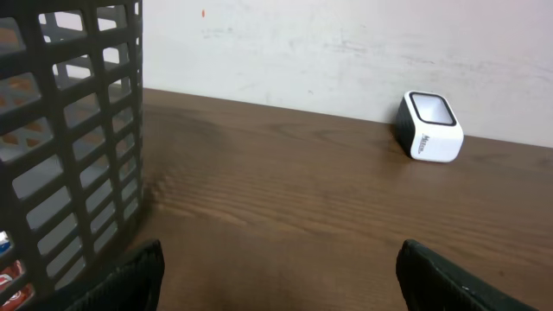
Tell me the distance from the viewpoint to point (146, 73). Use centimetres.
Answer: approximately 59.4 cm
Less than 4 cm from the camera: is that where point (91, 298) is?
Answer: no
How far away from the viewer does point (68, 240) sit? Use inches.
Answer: approximately 7.2 in
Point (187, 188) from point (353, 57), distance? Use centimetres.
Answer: approximately 40.9 cm
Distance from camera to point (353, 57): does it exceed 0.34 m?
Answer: yes
